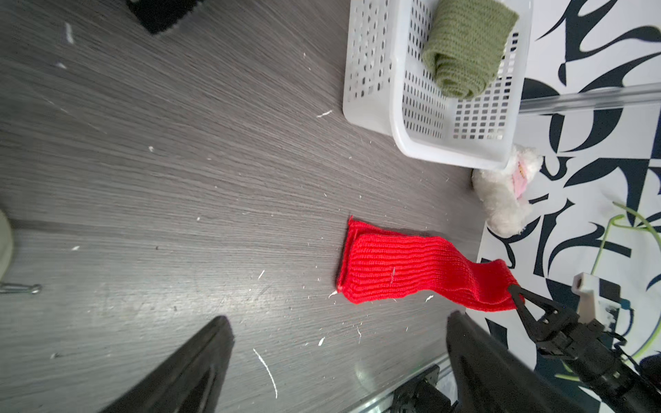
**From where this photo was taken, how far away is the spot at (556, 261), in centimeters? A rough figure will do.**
63 centimeters.

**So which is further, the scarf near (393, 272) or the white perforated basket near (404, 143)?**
The scarf.

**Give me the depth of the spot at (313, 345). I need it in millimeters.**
295 millimeters.

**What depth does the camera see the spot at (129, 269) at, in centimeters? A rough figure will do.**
17 centimeters.

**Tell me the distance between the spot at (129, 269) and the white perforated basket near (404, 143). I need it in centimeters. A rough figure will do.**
22 centimeters.

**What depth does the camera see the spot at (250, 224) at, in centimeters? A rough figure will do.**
22 centimeters.

